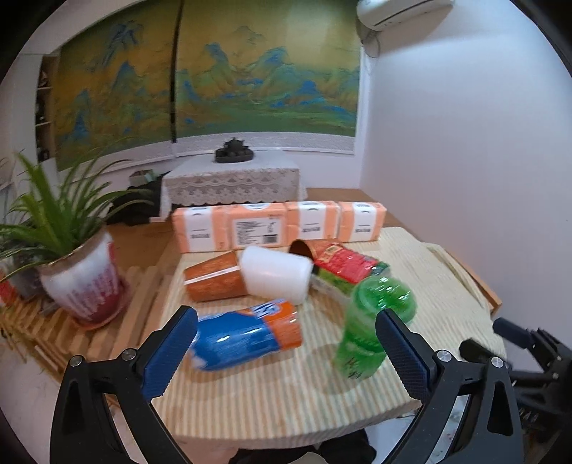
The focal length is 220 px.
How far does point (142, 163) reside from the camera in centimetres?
149.2

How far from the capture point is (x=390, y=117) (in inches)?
51.55

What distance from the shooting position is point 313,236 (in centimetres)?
47.2

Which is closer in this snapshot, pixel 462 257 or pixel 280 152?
pixel 462 257

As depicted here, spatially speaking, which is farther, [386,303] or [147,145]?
[147,145]

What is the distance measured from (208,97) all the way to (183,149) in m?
0.47

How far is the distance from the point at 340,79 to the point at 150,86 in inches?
61.72

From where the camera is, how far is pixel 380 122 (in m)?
1.44

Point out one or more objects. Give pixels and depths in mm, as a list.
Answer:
- white cup [275,275]: 297 mm
- blue-and-orange cup [243,333]: 211 mm
- orange cup [214,282]: 295 mm
- striped cloth [271,399]: 199 mm

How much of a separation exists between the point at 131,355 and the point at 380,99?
1930 millimetres

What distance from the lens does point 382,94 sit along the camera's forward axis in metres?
1.32

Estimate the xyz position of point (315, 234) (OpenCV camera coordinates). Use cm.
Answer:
(6.0, -1.8, 47.1)

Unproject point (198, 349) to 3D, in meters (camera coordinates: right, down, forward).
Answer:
(-0.089, 0.109, 0.191)

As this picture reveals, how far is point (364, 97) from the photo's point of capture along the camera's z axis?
151.7 cm

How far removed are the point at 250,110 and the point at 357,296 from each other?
172.4 cm

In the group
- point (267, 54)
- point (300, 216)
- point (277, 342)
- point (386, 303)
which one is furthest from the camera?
point (267, 54)

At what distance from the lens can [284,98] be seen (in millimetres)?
1466

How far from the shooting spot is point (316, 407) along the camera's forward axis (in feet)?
0.62
